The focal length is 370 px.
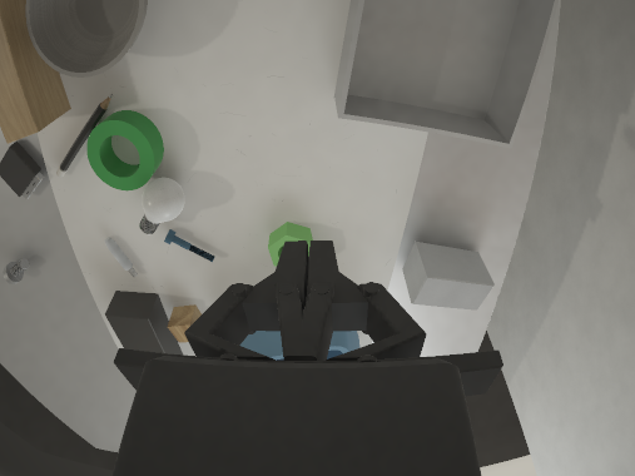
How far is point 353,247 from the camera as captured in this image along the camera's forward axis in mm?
299

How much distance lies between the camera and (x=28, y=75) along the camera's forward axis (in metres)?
0.170

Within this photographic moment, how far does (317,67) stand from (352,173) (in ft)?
0.260

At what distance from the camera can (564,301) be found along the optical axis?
1.754 feet

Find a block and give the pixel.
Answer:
[446,277]

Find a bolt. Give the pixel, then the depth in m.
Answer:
(187,246), 0.287 m

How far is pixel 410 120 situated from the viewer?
19.6 cm

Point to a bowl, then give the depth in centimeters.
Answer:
(85,5), 17.2 centimeters

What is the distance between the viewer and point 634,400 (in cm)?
33.8

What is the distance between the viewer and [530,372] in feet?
2.139

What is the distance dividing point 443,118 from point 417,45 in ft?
0.157

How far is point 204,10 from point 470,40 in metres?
0.163

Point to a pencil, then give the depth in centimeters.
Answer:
(83, 137), 22.7 centimeters

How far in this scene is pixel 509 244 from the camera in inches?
11.91

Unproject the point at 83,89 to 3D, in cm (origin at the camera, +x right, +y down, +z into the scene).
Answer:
(-16.5, -10.1, 21.1)

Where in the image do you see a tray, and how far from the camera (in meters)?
(451, 24), 0.189 meters

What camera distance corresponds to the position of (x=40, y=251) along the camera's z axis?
30.4 cm

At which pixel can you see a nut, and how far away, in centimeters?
(283,234), 27.2 centimeters

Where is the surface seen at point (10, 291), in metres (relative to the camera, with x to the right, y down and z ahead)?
(-0.372, 0.069, 0.344)
